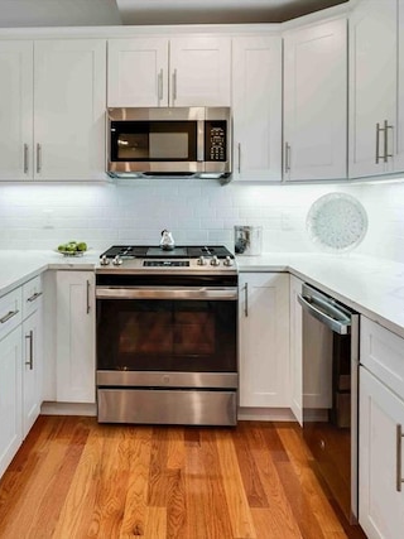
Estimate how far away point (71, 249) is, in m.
3.338
